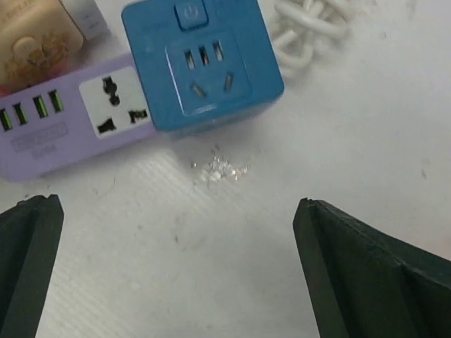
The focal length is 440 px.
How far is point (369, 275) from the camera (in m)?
0.09
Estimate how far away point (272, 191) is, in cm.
27.2
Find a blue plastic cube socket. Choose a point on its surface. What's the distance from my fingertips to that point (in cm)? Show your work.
Where the fingertips would meet: at (177, 207), depth ~ 14.9 cm
Blue plastic cube socket: at (202, 50), depth ~ 19.0 cm
Forward = object depth - fingertip depth = 19.0 - 14.9 = 4.1 cm
Right of the fingertips ~ 1.0 cm
Down from the fingertips ~ -6.4 cm
Total distance = sqrt(forward**2 + right**2 + down**2) = sqrt(4.1**2 + 1.0**2 + (-6.4)**2) = 7.7 cm
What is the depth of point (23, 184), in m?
0.28
